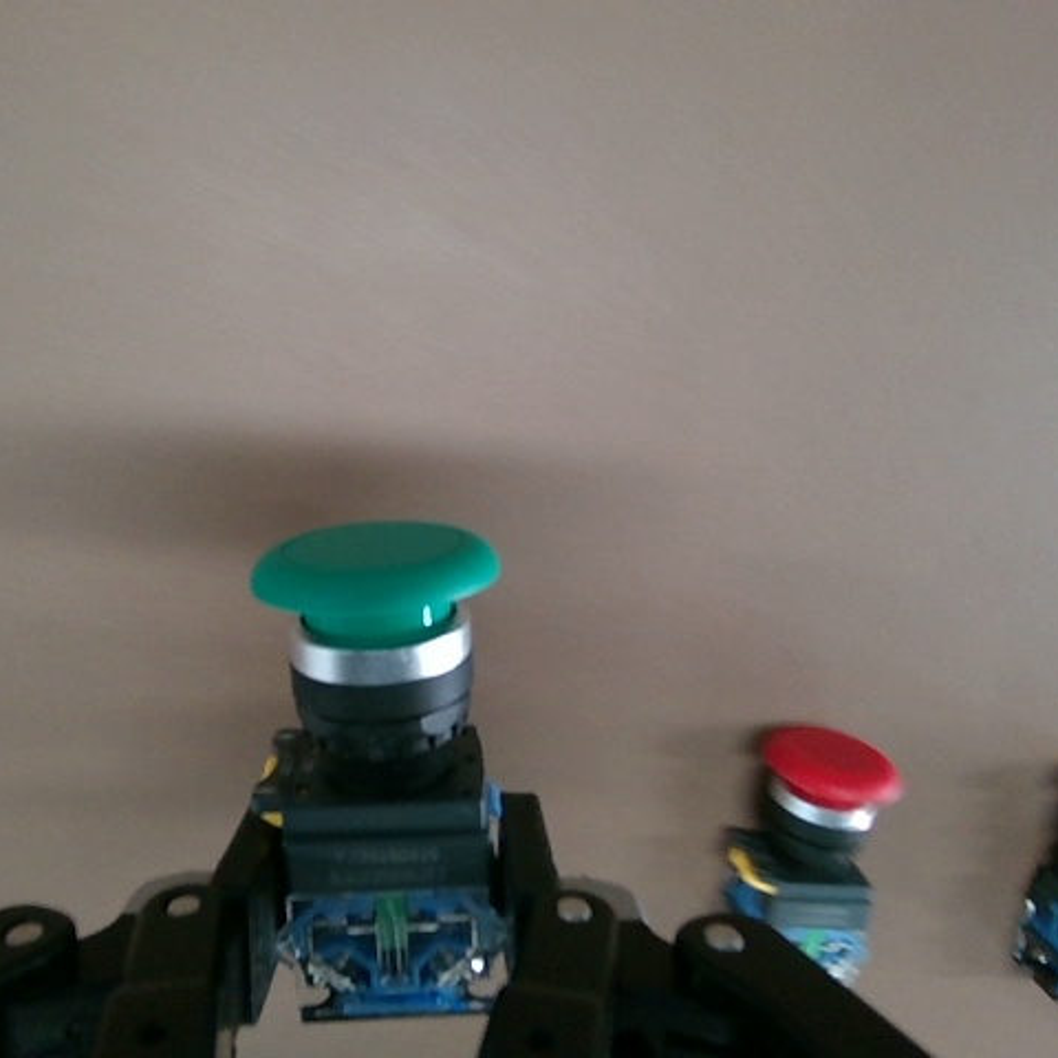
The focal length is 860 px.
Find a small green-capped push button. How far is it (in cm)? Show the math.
Pixel: (373, 585)
Edge pixels: (254, 594), (496, 575)
Apparent size = √((496 - 254)² + (594 - 575)²) = 243 px
Physical size ≈ 3.9 cm
Depth = focal length × physical size / apparent size = 860 × 3.9 / 243 = 13.8 cm
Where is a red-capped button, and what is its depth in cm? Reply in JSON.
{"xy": [834, 770], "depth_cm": 25.1}
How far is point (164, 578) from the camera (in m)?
0.243
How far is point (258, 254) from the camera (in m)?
0.228
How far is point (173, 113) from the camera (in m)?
0.219
